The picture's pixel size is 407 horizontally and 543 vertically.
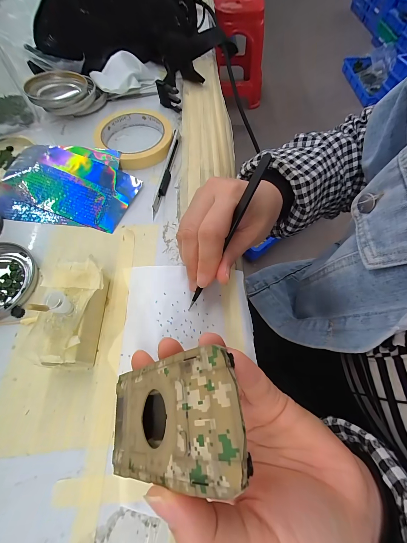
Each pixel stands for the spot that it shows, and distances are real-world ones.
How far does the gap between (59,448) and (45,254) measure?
0.17 meters

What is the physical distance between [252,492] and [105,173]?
0.984 ft

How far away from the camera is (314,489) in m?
0.12

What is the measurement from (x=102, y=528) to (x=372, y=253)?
26.9 cm

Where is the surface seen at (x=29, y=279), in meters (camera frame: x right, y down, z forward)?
(-0.165, 0.008, 0.221)

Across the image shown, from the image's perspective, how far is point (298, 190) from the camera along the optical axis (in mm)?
224

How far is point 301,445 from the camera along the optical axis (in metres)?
0.13

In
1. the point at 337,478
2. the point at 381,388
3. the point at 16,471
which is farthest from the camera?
the point at 381,388

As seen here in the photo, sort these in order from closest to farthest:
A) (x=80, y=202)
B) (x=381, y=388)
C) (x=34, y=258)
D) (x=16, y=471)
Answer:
(x=16, y=471) < (x=381, y=388) < (x=34, y=258) < (x=80, y=202)

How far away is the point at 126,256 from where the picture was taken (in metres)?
0.23

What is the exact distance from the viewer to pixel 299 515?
103 mm

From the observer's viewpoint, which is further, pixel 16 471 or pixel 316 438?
pixel 16 471

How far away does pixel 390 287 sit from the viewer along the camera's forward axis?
0.18 meters

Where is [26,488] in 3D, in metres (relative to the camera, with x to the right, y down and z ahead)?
(-0.118, 0.145, 0.156)

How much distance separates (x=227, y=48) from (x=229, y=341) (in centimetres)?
43.3

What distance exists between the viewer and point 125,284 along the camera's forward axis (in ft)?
0.72

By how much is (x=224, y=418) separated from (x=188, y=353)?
30mm

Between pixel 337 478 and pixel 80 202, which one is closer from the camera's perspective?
pixel 337 478

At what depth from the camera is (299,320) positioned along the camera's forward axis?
31.8cm

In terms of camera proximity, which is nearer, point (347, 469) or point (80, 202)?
point (347, 469)

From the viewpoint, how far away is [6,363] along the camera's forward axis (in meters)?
0.19

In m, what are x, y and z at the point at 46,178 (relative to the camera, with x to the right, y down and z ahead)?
(-0.179, -0.106, 0.265)

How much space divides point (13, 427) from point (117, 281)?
5.12 inches
